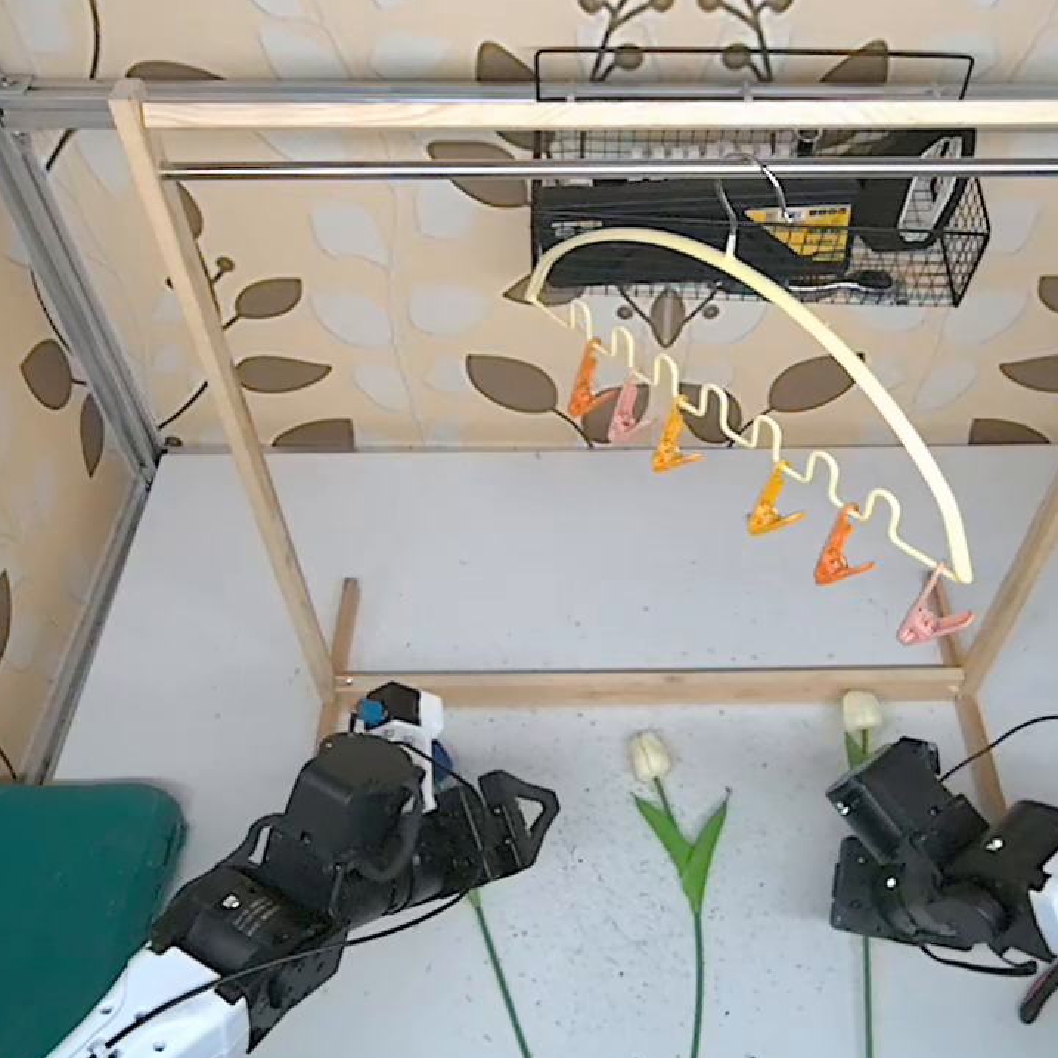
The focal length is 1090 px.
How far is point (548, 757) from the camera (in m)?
0.987
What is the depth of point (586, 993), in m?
0.861
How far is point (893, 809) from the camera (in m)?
0.688
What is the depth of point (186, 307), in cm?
64.9
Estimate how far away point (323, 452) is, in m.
1.261
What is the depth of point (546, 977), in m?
0.865
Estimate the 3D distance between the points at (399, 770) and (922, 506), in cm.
33.3
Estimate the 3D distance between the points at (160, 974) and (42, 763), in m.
0.594
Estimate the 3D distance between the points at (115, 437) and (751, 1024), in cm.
90.7
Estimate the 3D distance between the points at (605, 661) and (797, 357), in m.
0.395
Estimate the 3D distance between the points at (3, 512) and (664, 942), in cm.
71.4
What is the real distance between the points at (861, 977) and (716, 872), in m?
0.141
